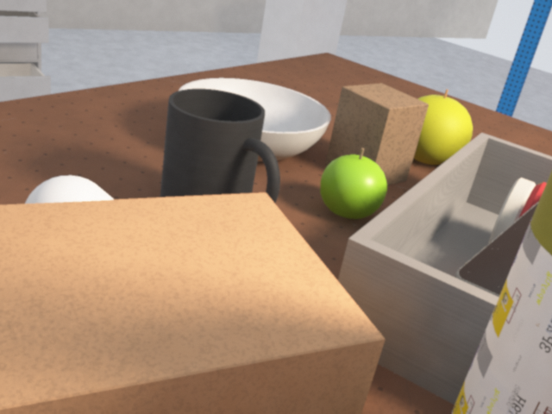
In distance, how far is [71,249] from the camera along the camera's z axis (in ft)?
1.073

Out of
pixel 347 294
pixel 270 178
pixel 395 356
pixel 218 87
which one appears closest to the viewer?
pixel 347 294

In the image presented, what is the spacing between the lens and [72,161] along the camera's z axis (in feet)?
1.841

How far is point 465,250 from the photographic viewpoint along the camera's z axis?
52.9cm

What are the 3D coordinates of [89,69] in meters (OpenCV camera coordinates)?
(-0.832, -0.614, 2.736)

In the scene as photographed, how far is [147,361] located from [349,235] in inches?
11.49

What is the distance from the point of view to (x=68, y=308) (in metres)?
0.285

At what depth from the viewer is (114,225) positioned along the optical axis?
13.99 inches

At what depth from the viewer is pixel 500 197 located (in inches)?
23.65

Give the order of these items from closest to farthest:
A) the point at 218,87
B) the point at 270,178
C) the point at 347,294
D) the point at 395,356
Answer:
the point at 347,294 → the point at 395,356 → the point at 270,178 → the point at 218,87

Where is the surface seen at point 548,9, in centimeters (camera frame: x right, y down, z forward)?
(95.3, -69.1, 208.9)

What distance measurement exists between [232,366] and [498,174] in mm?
417

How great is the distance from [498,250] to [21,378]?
1.022 ft

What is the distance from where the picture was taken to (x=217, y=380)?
270 mm

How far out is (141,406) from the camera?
0.259 metres

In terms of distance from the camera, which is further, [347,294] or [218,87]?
[218,87]

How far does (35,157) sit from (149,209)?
0.231 m

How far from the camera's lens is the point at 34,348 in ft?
0.851

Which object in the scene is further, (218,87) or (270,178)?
(218,87)

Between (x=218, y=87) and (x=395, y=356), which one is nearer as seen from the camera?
(x=395, y=356)

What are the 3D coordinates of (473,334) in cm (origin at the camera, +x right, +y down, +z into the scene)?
(11.2, 7.2, 34.0)

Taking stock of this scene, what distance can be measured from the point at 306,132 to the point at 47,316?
358 millimetres

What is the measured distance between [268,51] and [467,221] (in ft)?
7.242
